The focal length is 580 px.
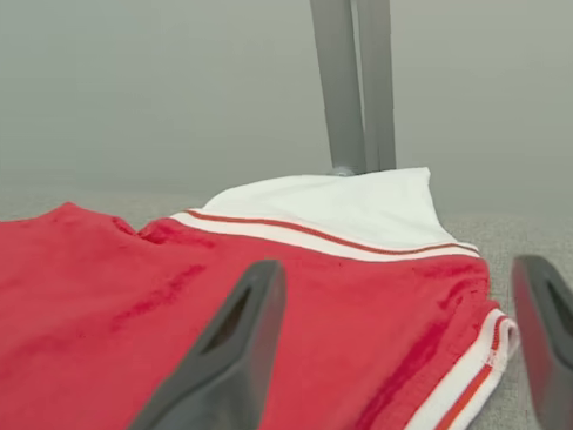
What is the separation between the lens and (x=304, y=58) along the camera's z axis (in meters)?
0.595

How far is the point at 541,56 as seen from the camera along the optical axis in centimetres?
49.9

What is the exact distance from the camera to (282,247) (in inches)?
10.97

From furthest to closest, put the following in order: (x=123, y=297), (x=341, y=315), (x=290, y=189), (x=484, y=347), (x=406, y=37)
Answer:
(x=406, y=37)
(x=290, y=189)
(x=123, y=297)
(x=341, y=315)
(x=484, y=347)

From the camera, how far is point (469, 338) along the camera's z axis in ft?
0.681

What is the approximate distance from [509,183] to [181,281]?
41.6 cm

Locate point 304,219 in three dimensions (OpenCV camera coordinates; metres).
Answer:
(0.010, 0.002, 0.299)

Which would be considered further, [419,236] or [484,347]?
[419,236]

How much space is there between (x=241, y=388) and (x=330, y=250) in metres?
0.192

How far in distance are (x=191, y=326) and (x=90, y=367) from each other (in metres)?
0.040

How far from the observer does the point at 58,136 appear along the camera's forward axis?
2.526ft

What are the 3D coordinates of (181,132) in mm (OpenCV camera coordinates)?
(-118, -95, 699)

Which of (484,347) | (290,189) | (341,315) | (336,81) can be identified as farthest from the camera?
(336,81)

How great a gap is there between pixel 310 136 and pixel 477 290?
0.421 meters

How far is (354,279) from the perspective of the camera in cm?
25.6

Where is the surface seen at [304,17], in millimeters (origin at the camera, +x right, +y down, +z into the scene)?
(19, -192, 572)

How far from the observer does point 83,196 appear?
400 millimetres

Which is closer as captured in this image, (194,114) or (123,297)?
(123,297)

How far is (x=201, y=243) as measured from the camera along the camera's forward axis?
0.294 meters

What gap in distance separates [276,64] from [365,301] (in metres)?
0.417

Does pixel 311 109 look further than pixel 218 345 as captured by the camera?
Yes

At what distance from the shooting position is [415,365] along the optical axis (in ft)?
0.670

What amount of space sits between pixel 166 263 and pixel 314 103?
380 mm
